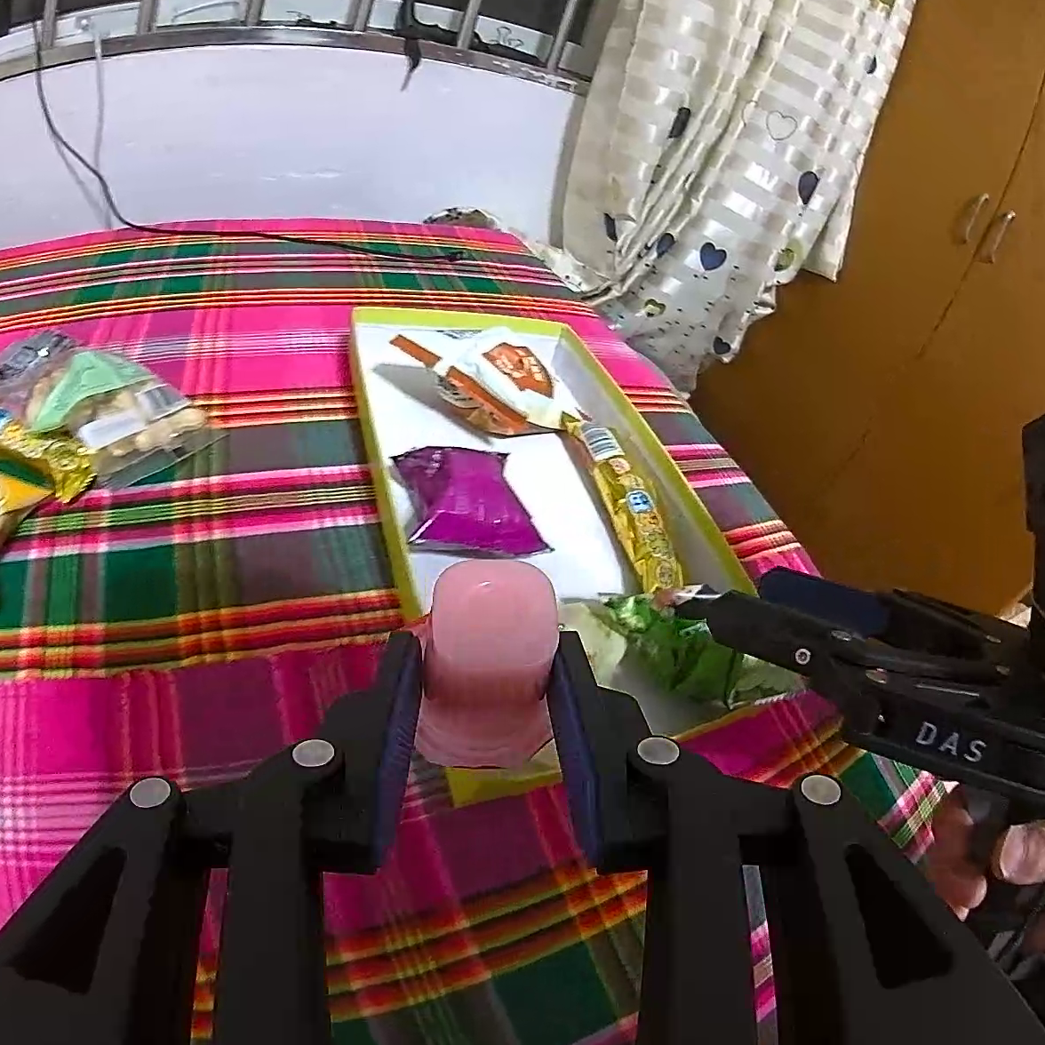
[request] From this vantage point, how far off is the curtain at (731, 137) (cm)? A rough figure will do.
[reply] Approximately 59 cm
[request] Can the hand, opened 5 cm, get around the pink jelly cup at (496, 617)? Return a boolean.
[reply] True
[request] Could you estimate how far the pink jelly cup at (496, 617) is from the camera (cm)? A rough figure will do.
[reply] Approximately 10 cm
